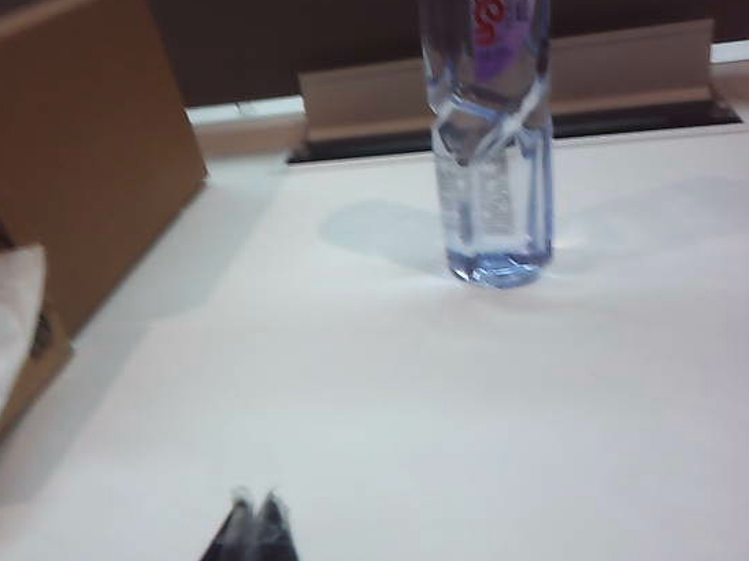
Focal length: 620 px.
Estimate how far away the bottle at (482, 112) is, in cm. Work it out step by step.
Physical span: about 5.7 cm
Endpoints: (434, 113), (549, 112)
Span in the image = sqrt((549 - 434)^2 + (113 - 112)^2) = 115 px
Depth = focal length * physical span / span in the image = 620 * 5.7 / 115 = 30.7 cm
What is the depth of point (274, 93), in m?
0.68
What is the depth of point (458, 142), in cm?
32.5
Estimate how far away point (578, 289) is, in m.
0.34
